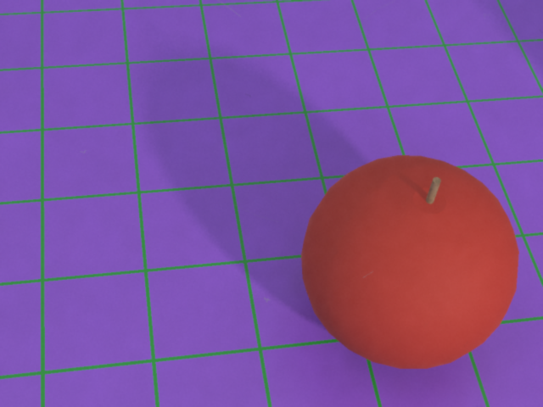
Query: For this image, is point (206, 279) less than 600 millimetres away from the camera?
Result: Yep.
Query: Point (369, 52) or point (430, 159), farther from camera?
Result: Point (369, 52).
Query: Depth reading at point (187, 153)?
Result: Approximately 367 millimetres.
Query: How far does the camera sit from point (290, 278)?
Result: Approximately 332 millimetres.
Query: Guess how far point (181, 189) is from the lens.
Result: Approximately 355 millimetres.
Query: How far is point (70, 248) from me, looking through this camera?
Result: Approximately 333 millimetres.
